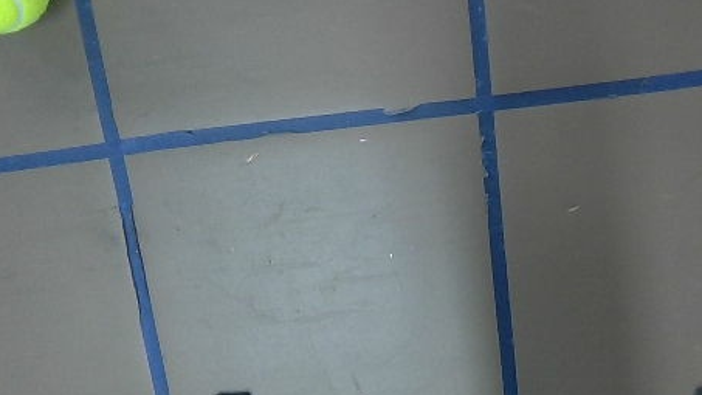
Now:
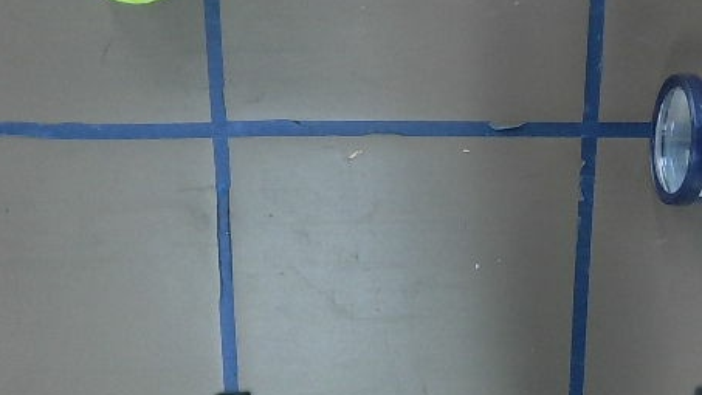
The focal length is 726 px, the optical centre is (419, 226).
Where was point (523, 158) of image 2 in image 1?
[421, 142]
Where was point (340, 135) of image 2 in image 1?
[234, 140]
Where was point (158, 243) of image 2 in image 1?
[71, 270]
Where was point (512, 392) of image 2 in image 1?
[444, 378]
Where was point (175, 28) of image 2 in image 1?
[55, 53]
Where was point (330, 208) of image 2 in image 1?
[236, 214]
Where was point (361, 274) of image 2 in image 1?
[277, 277]
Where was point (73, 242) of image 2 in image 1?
out of view
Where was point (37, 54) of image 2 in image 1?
out of view
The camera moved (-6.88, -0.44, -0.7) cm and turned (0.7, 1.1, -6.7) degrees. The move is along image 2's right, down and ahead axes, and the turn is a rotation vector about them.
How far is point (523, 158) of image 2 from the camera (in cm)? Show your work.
Same point in image 1: (421, 142)
Lens distortion: small
With the camera's turn undone = (421, 142) rotated by (-0.7, -1.1, 6.7) degrees = (416, 151)
Disparity in x = 416 - 523 = -107 px
Pixels from centre = 416 - 419 = -3 px
Depth = (focal length × move right - pixels from centre × move ahead) / disparity = (726 × (-6.88) - (-3) × (-0.7)) / (-107) = (-4994.88 - 2.1) / (-107) = -4996.98 / (-107) = 46.7 cm
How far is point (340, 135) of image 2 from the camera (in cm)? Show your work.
Same point in image 1: (234, 140)
Lens distortion: small
With the camera's turn undone = (234, 140) rotated by (-0.7, -1.1, 6.7) degrees = (230, 127)
Disparity in x = 230 - 340 = -110 px
Pixels from centre = 230 - 419 = -189 px
Depth = (focal length × move right - pixels from centre × move ahead) / disparity = (726 × (-6.88) - (-189) × (-0.7)) / (-110) = (-4994.88 - 132.3) / (-110) = -5127.18 / (-110) = 46.6 cm
